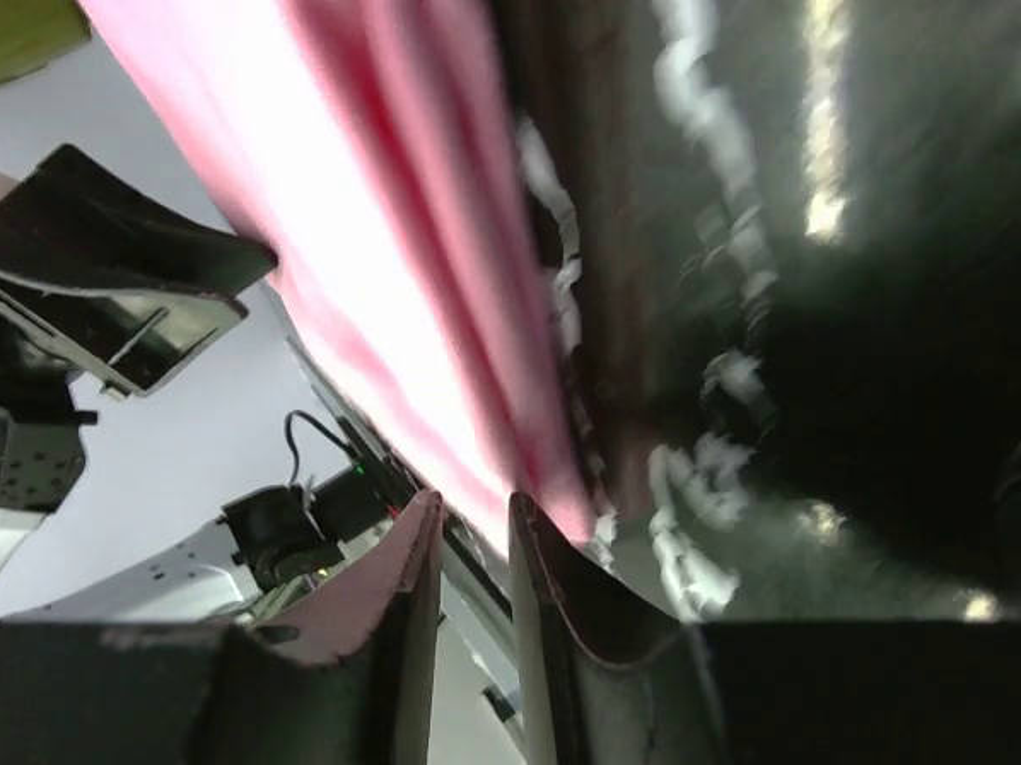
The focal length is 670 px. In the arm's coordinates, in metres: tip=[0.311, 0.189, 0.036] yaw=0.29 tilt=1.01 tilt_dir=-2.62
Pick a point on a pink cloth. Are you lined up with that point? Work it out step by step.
Pink cloth: pixel (344, 128)
Spot straight below the gripper: (498, 488)
Offset right in the picture ~ -0.039 m
Offset up in the picture ~ 0.071 m
Picture right, in the arm's axes = (cos(yaw), sin(yaw)) = (cos(0.29), sin(0.29)) = (0.958, 0.286)
Picture up, in the arm's axes = (-sin(yaw), cos(yaw)) = (-0.286, 0.958)
Move = offset right * picture right + offset up * picture up = -0.039 * (0.958, 0.286) + 0.071 * (-0.286, 0.958) = (-0.058, 0.057) m
Goal = tip + move = (0.311, 0.189) + (-0.058, 0.057) = (0.253, 0.246) m
Length of the move = sqrt((-0.058)**2 + 0.057**2) = 0.081 m
Lined up (within 0.02 m)? 0.081 >= 0.02, so no
